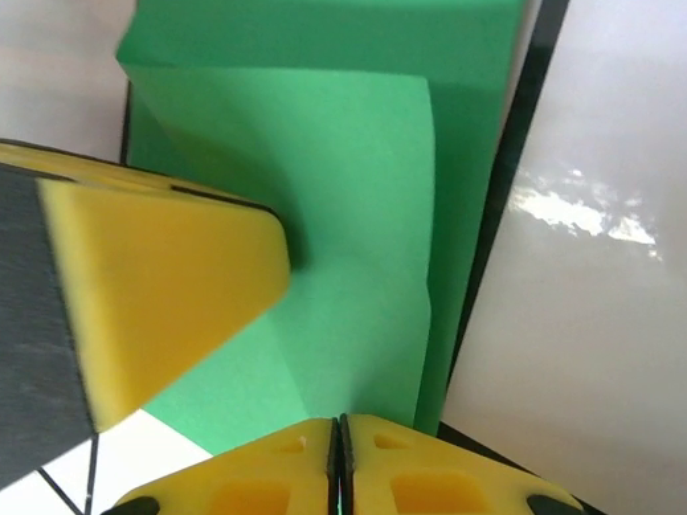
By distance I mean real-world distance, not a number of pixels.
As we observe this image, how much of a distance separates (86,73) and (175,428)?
0.332ft

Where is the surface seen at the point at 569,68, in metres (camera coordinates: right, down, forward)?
(0.033, -0.027, 0.075)

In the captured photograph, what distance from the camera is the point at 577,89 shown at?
0.075m

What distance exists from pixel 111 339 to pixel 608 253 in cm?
7.1

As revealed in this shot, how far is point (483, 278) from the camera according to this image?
8.6cm

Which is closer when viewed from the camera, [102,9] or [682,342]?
[682,342]

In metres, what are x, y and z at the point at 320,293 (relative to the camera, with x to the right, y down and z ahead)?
(-0.004, 0.007, 0.101)

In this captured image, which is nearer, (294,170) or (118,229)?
(118,229)

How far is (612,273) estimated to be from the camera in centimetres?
7.6

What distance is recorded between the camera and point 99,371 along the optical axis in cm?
7.0

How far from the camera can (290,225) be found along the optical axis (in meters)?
0.103

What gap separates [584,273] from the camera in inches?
3.06

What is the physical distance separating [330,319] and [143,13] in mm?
89

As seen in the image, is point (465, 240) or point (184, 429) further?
point (184, 429)

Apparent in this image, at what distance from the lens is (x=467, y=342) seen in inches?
3.52

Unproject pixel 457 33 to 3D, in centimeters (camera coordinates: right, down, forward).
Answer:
(1.8, -3.6, 8.3)

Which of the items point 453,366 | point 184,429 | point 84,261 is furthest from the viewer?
point 184,429

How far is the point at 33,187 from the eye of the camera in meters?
0.065

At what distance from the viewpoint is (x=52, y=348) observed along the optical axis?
0.068 m

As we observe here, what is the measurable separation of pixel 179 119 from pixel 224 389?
0.064 metres

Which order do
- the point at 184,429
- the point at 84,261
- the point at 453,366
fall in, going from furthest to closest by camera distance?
1. the point at 184,429
2. the point at 453,366
3. the point at 84,261

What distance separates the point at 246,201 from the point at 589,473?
2.84 inches
